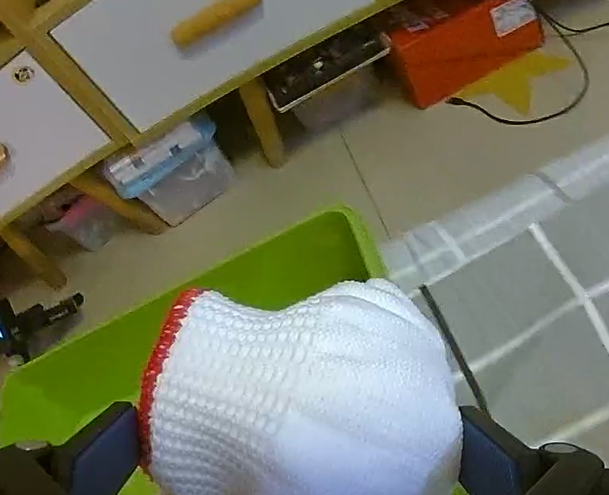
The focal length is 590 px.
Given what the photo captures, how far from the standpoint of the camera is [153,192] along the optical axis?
2.966ft

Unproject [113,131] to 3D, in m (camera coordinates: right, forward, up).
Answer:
(-0.263, 0.777, 0.162)

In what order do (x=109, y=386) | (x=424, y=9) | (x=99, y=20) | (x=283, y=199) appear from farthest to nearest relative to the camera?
(x=283, y=199), (x=424, y=9), (x=99, y=20), (x=109, y=386)

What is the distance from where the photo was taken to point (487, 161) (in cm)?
76.6

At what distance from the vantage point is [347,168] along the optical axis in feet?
2.867

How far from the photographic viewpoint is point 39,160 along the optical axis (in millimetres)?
776

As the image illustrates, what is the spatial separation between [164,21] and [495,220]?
1.712 ft

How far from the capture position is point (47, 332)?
955mm

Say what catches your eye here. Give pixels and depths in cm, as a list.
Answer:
- red-cuffed white glove (302, 400): 11.0 cm

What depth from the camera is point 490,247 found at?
1.051 feet

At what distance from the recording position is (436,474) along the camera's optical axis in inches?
4.44

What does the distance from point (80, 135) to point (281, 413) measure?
749 mm

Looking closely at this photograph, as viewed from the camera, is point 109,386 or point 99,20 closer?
point 109,386

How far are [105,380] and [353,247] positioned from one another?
183 mm

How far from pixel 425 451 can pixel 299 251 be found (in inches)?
8.26

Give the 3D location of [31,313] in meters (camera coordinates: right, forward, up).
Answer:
(-0.463, 0.921, -0.108)

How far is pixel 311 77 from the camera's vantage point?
80.6 centimetres

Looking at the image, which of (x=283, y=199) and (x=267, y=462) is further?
(x=283, y=199)
